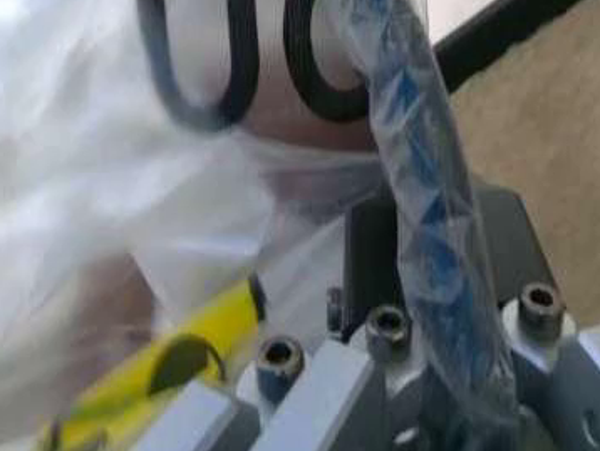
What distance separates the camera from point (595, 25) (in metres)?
0.49

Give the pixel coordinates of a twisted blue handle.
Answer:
(391,56)

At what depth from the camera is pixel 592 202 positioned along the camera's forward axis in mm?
428

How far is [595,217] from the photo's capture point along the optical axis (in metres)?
0.42

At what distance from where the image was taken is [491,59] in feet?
1.76

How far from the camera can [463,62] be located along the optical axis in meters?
0.54

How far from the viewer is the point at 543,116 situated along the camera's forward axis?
1.600 ft

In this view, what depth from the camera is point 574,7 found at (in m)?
0.51
